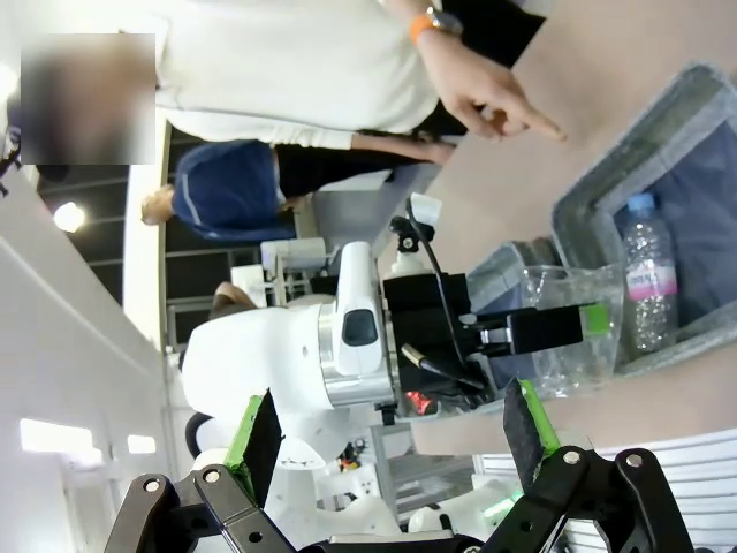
Looking through the camera, the spot at (66, 368) is about 2.3 m away.
Along the camera's viewing axis, the spot at (223, 396) is 0.3 m out.
The distance of the spot at (223, 396) from the spot at (108, 182) is about 7.2 m.
For the spot at (233, 264) versus the spot at (191, 171), closer to the camera is the spot at (191, 171).
distance from the spot at (191, 171) to the spot at (318, 219) is roughly 4.0 m
Of the spot at (318, 219) and the spot at (286, 358), the one nearer the lens is the spot at (286, 358).
